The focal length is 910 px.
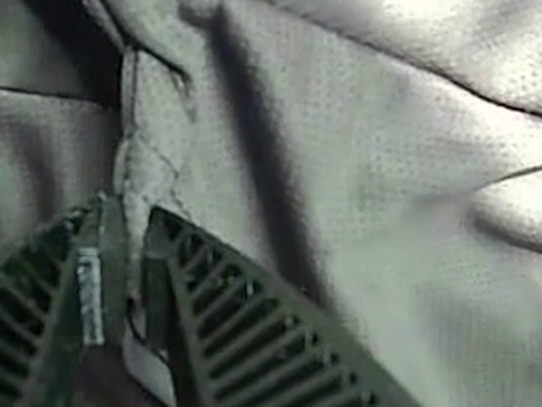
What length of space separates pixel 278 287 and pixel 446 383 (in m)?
0.072

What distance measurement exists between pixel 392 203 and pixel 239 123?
0.098ft

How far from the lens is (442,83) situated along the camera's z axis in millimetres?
153

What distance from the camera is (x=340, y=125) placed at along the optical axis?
0.152 meters

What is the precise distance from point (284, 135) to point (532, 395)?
68mm

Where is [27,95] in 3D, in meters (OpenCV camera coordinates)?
(-0.042, -0.018, 0.154)

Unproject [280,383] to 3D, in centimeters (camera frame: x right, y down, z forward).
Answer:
(0.1, 1.9, 9.9)

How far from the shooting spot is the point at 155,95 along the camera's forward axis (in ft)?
0.470

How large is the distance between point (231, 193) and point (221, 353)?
0.056 m

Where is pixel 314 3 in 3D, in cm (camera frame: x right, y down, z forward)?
(0.7, -3.1, 14.3)

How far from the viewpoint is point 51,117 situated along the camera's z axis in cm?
15.5

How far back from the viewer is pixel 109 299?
0.125m

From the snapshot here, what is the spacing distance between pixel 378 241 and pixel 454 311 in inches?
0.81

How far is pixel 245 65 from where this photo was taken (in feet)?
0.480

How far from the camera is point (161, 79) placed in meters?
0.144

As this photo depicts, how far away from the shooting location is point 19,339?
4.06 inches

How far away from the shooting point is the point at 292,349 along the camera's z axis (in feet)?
0.340
